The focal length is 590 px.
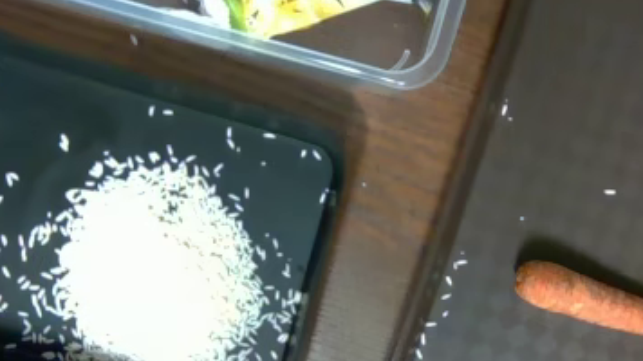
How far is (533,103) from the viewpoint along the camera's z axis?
0.339m

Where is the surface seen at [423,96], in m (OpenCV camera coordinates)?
(0.062, -0.050, 0.350)

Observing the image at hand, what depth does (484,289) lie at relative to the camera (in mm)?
341

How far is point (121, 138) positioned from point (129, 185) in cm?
2.8

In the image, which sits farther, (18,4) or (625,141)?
(18,4)

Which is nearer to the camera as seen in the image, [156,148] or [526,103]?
[526,103]

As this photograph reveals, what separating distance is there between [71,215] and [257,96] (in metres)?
0.130

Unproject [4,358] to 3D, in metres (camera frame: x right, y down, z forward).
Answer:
(-0.185, 0.106, 0.369)

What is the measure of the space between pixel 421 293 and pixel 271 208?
0.337ft

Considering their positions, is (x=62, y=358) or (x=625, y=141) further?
(x=62, y=358)

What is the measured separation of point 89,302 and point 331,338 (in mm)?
145

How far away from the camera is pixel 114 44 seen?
37.0 cm

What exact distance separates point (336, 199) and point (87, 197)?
14.6 centimetres

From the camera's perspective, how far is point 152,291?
14.30 inches

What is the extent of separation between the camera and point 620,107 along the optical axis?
0.333 meters

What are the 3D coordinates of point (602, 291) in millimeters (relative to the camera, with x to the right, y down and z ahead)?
(161, 64, 315)

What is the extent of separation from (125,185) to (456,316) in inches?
8.29

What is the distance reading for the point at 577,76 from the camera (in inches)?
13.25

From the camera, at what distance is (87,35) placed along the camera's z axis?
0.372 m

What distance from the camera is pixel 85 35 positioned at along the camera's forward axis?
37.2cm

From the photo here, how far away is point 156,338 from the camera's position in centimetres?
36.3
